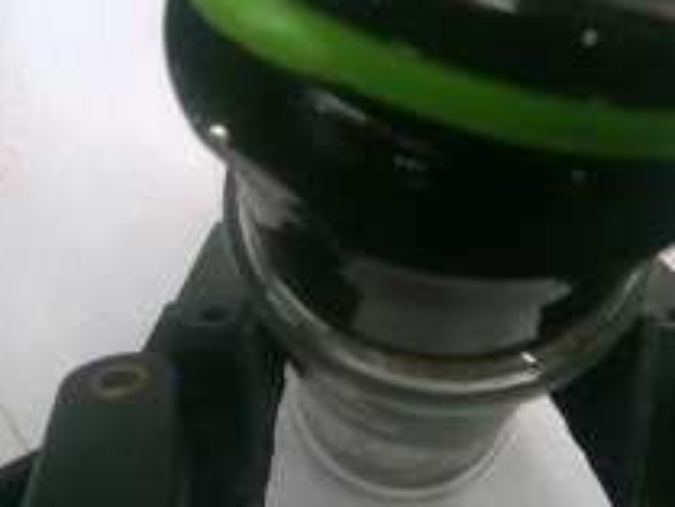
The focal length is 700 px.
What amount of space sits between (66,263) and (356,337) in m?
0.107

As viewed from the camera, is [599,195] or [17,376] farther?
[17,376]

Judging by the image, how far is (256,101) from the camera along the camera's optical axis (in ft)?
0.166

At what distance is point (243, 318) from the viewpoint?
75 millimetres

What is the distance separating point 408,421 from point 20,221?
0.382ft

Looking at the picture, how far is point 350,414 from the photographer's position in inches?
3.08

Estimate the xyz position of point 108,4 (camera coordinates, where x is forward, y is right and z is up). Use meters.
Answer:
(0.185, -0.061, 0.067)

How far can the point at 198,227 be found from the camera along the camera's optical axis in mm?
155

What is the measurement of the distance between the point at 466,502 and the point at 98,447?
0.087 m

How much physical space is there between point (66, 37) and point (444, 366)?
0.156 m

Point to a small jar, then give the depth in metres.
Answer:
(402, 408), 0.069 metres

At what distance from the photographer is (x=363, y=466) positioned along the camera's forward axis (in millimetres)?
97

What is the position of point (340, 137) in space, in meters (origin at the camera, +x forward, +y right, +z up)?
(0.049, 0.000, 0.008)

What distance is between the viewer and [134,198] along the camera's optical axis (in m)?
0.159

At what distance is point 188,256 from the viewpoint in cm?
15.2

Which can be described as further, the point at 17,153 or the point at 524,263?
the point at 17,153

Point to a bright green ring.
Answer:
(476, 98)

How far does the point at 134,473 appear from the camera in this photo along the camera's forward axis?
0.056m

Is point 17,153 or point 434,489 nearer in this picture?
point 434,489
